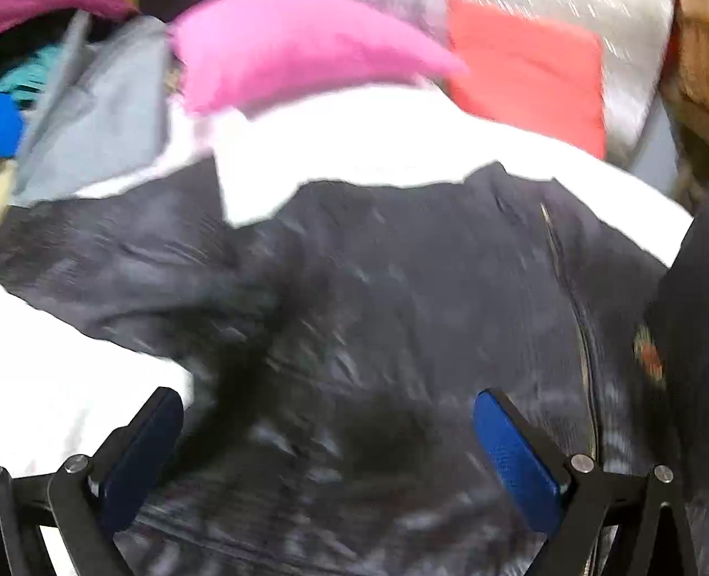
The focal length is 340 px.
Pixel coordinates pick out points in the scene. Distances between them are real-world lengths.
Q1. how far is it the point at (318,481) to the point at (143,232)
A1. 19.9 cm

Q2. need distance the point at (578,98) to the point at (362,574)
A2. 88.7 cm

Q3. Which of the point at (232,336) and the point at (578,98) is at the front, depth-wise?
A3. the point at (232,336)

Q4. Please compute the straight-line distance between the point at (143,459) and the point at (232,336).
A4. 10.4 cm

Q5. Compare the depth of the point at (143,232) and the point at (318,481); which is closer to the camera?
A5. the point at (318,481)

